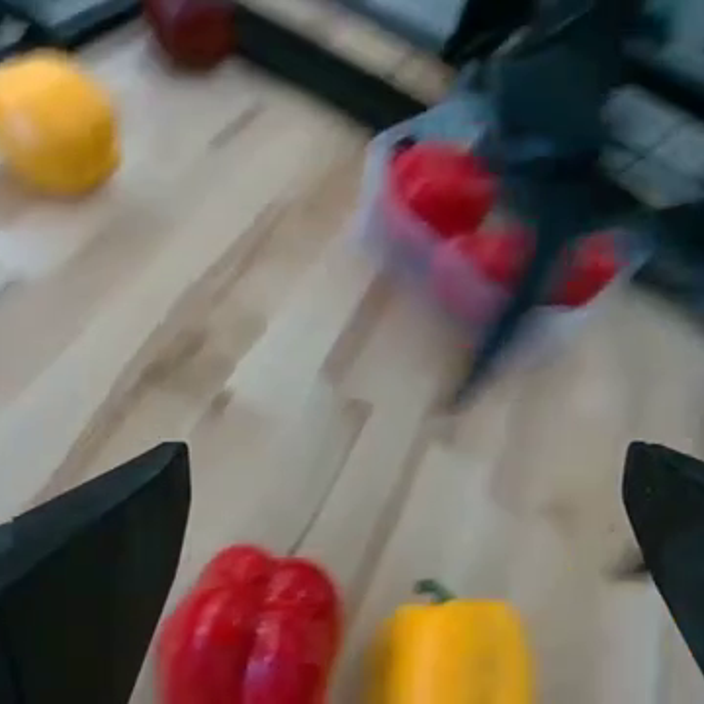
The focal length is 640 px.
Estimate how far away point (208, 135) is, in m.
0.525
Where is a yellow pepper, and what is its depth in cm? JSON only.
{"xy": [450, 658], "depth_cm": 26.9}
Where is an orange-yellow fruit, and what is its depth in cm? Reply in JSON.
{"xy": [45, 110], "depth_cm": 39.6}
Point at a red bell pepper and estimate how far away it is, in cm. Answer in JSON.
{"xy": [251, 632], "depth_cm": 24.7}
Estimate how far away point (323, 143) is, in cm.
56.9
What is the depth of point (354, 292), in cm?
47.4
